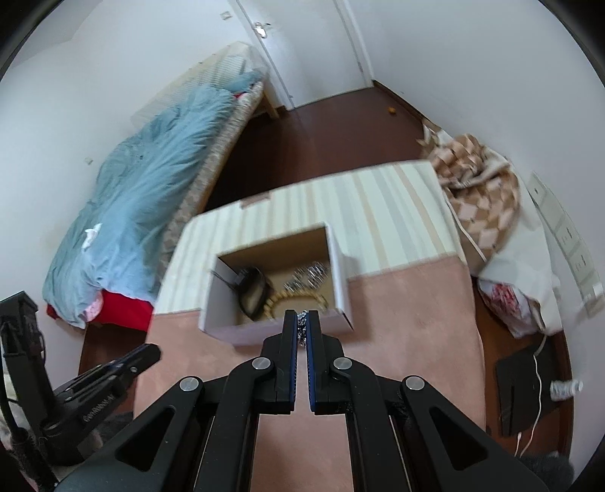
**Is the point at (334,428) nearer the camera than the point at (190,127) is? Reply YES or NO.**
YES.

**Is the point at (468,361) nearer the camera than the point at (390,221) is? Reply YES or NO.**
YES.

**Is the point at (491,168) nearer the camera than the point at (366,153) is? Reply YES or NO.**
YES.

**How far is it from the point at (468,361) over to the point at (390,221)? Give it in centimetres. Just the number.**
23.2

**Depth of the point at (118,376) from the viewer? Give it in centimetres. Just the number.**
11.9

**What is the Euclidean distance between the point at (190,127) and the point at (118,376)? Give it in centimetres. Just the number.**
100.3

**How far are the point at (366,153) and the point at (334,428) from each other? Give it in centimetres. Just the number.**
131.4

